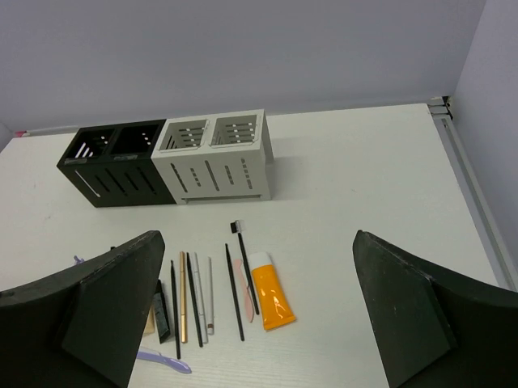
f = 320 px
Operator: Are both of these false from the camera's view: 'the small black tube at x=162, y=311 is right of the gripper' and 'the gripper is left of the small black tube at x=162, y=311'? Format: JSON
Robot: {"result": "yes"}
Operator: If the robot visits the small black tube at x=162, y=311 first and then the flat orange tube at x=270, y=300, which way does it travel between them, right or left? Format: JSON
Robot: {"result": "right"}
